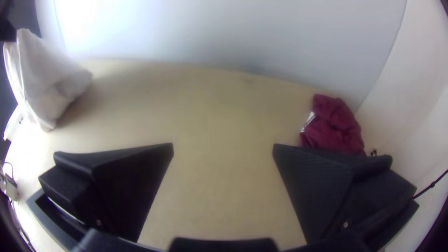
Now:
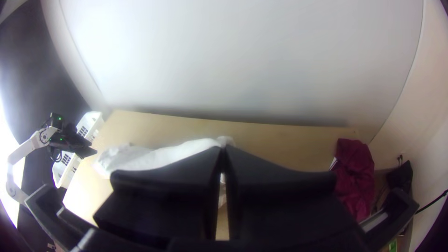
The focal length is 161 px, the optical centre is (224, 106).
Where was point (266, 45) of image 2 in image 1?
out of view
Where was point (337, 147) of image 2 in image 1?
[313, 103]
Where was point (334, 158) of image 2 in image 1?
[311, 112]
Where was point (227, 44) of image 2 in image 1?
out of view
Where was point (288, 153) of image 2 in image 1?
[252, 99]
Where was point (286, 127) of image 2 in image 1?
[252, 75]
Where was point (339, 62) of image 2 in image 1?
[316, 16]
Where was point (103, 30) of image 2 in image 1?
out of view
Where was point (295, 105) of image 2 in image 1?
[264, 60]
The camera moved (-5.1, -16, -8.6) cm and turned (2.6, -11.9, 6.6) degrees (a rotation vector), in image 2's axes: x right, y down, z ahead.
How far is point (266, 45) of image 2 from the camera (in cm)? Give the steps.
Match in image 1: out of view, so can't triangulate
Depth by eye: about 46.6 cm
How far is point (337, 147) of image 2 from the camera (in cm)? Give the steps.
Match in image 1: (313, 103)
Lens distortion: too large to triangulate
Depth by eye: about 42.0 cm
